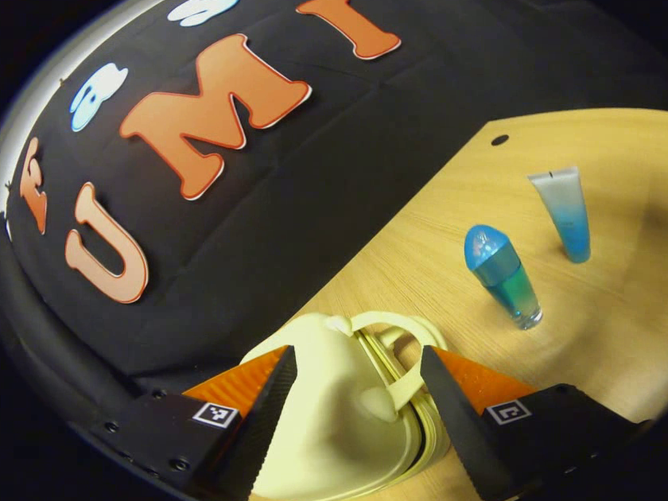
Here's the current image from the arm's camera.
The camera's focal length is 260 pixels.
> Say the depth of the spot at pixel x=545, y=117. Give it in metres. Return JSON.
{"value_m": 0.420}
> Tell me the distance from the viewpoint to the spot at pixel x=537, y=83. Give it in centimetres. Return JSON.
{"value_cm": 55.2}
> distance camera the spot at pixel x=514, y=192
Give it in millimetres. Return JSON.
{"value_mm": 391}
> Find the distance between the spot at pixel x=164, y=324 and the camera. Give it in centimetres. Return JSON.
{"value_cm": 62.7}
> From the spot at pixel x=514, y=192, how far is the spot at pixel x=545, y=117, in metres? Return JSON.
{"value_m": 0.369}
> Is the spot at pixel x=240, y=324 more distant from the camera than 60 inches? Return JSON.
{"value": false}
